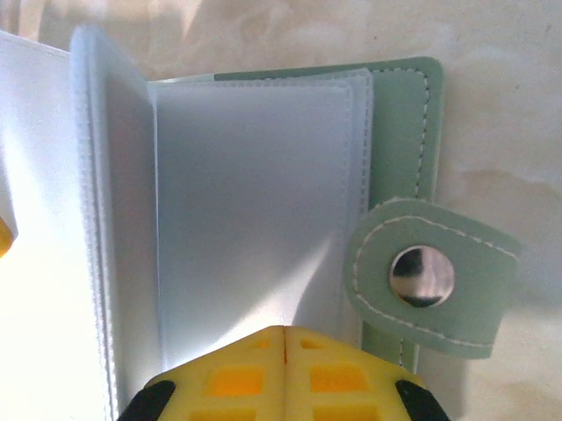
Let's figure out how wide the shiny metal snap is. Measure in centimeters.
1.4 cm

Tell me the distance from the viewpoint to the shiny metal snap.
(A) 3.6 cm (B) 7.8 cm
B

